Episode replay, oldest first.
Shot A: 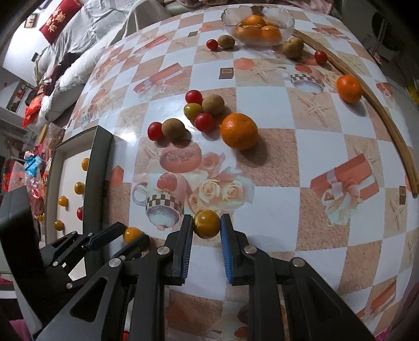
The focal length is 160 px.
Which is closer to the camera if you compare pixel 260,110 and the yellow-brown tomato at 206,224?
the yellow-brown tomato at 206,224
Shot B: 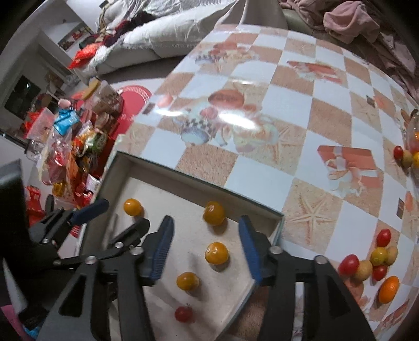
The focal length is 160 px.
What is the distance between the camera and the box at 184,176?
0.157 meters
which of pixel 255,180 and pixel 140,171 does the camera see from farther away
pixel 140,171
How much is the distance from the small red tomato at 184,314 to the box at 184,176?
0.145 meters
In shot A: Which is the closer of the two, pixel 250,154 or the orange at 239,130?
the orange at 239,130
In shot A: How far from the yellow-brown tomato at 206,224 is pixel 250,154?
0.091 meters
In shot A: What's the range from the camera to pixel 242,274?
0.062 meters
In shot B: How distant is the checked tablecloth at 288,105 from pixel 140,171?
0.221 meters
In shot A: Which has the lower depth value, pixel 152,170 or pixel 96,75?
pixel 152,170
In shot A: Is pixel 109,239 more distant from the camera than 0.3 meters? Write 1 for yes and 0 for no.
0
